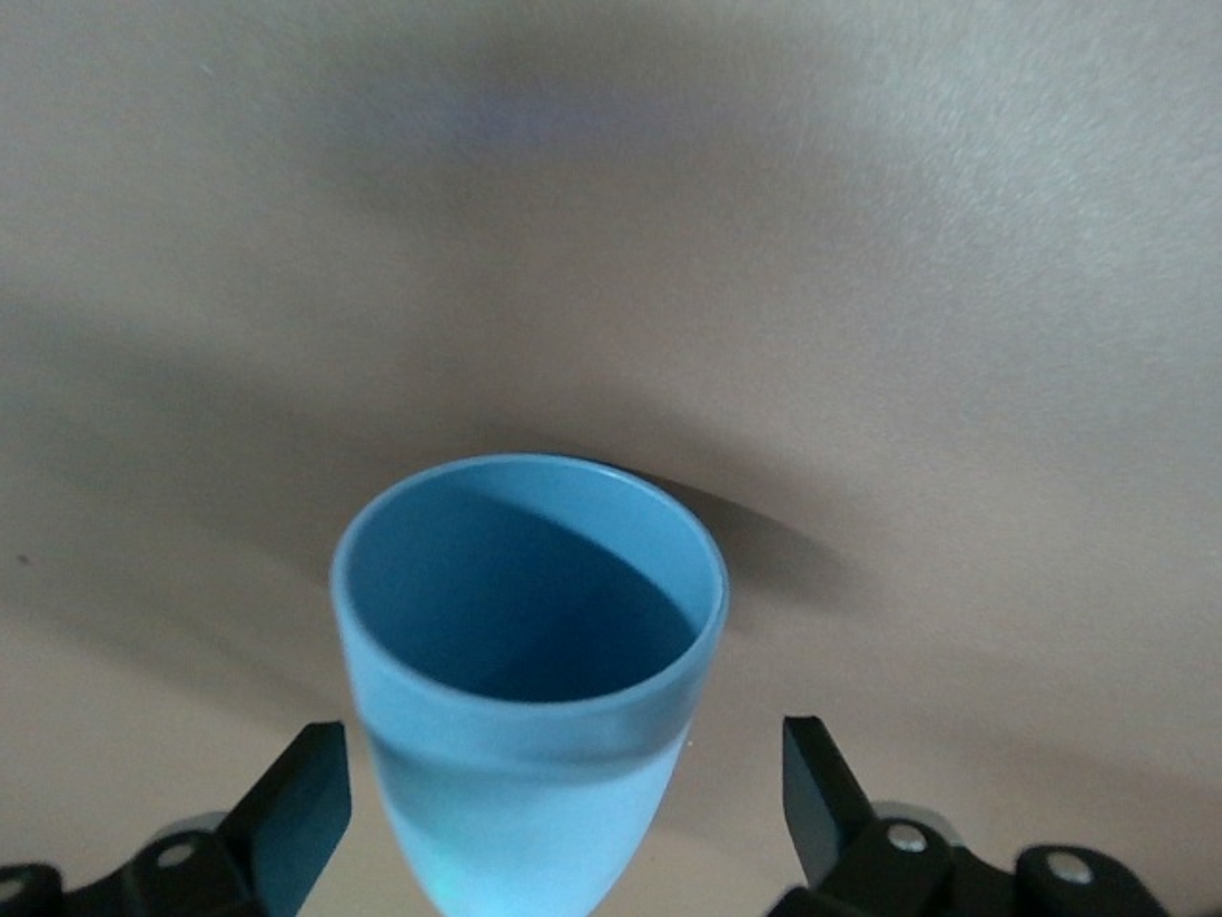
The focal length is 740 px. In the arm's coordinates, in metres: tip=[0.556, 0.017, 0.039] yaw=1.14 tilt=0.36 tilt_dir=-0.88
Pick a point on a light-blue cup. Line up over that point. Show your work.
Light-blue cup: at (531, 600)
Spot straight below the gripper: (567, 730)
Gap right in the image ≈ -0.017 m
Gap up in the image ≈ 0.009 m
Image right, in the arm's axes = (cos(yaw), sin(yaw)) = (cos(1.14), sin(1.14)) = (0.418, 0.909)
Image up, in the arm's axes = (-sin(yaw), cos(yaw)) = (-0.909, 0.418)
Move = gap right × image right + gap up × image up = -0.017 × (0.418, 0.909) + 0.009 × (-0.909, 0.418) = (-0.015, -0.012) m
Goal = tip + move = (0.556, 0.017) + (-0.015, -0.012) = (0.541, 0.005) m
Length of the move = √((-0.015)² + (-0.012)²) = 0.019 m
Lined up to begin with (within 0.02 m)? 0.019 < 0.02, so yes
